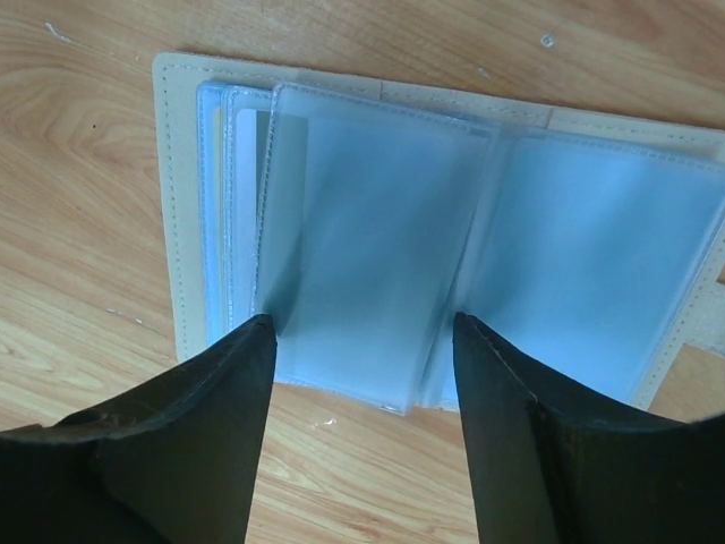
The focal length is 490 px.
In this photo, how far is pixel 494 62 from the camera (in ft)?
0.397

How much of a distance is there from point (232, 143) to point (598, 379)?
13.4 cm

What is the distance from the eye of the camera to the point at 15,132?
14.1 cm

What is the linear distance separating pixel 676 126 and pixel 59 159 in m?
0.171

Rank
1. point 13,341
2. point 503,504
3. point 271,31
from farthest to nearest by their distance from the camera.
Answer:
point 13,341 > point 271,31 > point 503,504

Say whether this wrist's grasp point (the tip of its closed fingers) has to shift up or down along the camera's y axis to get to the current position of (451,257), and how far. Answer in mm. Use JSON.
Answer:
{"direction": "up", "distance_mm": 21}

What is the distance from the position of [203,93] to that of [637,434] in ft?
0.411

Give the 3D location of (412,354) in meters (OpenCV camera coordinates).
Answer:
(0.016, 0.027, 0.158)

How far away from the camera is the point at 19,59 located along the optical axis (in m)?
0.131

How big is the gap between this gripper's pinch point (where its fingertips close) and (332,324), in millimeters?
6

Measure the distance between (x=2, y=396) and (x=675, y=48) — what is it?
0.832ft

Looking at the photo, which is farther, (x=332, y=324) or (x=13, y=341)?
(x=13, y=341)

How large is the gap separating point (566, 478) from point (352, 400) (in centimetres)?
11.8

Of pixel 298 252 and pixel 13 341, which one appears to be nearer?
pixel 298 252

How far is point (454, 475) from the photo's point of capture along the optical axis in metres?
0.189

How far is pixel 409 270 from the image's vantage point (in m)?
0.143

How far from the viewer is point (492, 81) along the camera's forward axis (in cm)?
12.3

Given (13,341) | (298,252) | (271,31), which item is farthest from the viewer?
(13,341)

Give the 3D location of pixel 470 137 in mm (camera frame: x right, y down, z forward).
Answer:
(28, -35, 126)

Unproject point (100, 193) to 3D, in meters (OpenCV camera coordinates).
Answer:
(-0.080, -0.024, 0.147)

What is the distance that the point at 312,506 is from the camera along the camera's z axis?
20.5 cm

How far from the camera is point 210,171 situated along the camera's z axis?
5.48 inches

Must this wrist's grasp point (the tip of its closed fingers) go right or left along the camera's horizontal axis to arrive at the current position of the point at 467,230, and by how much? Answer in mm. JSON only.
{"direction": "right", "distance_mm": 35}

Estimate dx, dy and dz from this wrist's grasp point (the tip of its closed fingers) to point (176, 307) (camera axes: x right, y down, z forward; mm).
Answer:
(-57, -5, 14)

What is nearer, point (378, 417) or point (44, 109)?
point (44, 109)

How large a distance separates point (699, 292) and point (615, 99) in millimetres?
64

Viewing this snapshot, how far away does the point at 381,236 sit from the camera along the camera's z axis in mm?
139
